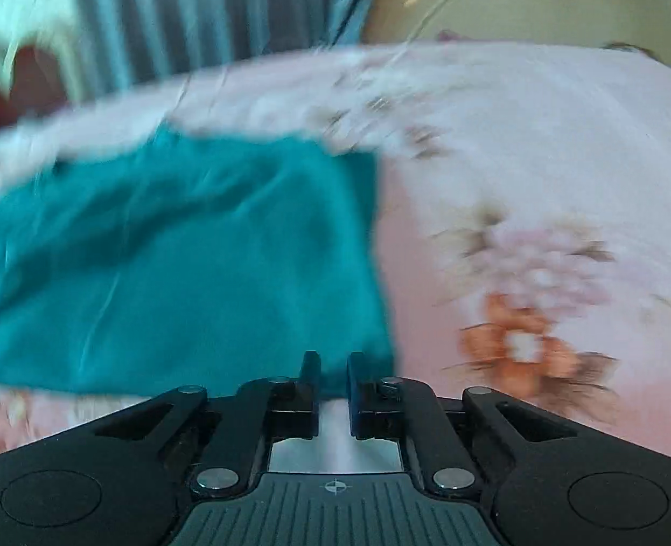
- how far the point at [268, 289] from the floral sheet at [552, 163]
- Around 259 millimetres.
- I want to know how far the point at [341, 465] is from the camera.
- Around 136 millimetres.
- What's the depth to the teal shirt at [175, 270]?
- Around 237 millimetres.
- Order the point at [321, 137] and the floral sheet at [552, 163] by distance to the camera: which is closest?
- The floral sheet at [552, 163].
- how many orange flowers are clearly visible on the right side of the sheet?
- There is one orange flower.
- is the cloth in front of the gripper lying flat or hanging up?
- It's lying flat.
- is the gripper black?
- Yes, the gripper is black.
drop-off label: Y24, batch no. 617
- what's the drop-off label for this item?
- The drop-off label is Y24.
